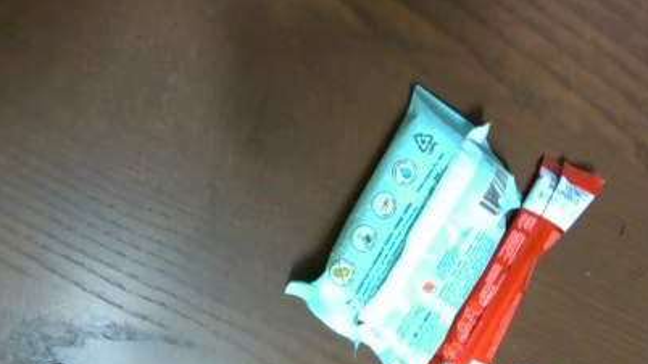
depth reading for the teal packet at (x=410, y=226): 26 cm
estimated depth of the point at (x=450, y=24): 28 cm
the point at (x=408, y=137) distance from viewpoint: 26 cm
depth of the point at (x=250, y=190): 26 cm
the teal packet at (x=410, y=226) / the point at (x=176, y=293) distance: 12 cm
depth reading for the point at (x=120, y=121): 25 cm
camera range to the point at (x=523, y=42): 29 cm
